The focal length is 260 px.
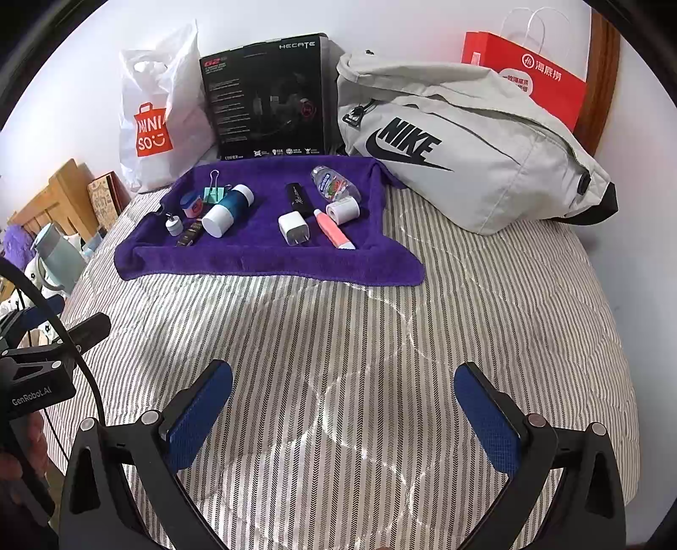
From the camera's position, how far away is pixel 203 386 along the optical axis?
0.080m

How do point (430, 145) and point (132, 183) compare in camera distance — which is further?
point (132, 183)

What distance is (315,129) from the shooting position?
15.20 inches

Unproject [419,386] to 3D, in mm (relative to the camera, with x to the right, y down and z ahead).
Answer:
(64, 84, 205)

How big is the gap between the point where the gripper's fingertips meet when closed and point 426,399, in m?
0.112

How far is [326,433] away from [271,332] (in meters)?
0.106

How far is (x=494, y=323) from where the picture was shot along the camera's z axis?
236 millimetres

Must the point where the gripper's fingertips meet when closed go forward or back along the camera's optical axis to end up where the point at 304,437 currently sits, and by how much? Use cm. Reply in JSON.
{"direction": "forward", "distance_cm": 5.2}

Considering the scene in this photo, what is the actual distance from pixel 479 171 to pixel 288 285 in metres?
0.249

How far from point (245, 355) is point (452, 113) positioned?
360mm

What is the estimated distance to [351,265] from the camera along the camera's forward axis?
0.824ft

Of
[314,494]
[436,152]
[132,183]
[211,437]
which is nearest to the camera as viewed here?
[314,494]

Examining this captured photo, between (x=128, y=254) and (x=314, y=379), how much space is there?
0.962 ft

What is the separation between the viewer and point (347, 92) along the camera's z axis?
0.320 metres

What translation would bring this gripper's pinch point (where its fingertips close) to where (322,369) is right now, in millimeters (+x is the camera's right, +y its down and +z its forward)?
(-20, 33, 88)

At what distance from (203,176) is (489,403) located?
19.14 inches

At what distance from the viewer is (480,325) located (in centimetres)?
23.6

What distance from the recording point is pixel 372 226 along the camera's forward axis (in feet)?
0.893

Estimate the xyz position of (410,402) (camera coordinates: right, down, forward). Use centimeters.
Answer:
(5.5, 9.5, 19.7)

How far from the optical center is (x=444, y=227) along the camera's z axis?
321 mm

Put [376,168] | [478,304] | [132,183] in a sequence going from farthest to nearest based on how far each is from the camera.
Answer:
[132,183] > [376,168] > [478,304]

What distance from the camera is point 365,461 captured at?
168 mm

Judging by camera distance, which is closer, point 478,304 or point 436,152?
point 478,304

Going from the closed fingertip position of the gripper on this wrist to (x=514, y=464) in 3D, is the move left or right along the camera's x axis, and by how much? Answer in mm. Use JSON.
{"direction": "right", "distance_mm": 50}

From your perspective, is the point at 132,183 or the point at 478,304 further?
the point at 132,183

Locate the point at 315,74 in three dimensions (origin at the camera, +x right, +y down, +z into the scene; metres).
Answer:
(-0.044, -0.332, 0.302)

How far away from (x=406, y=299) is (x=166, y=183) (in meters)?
0.497
